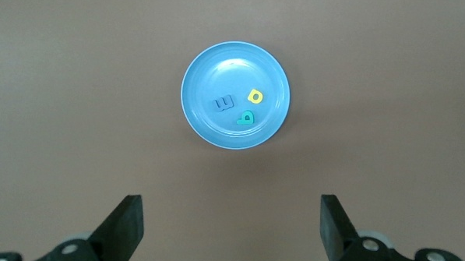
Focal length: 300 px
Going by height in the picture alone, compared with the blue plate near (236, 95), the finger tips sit lower.
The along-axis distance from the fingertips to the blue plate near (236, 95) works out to 15.9 in.
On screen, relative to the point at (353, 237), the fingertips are higher.
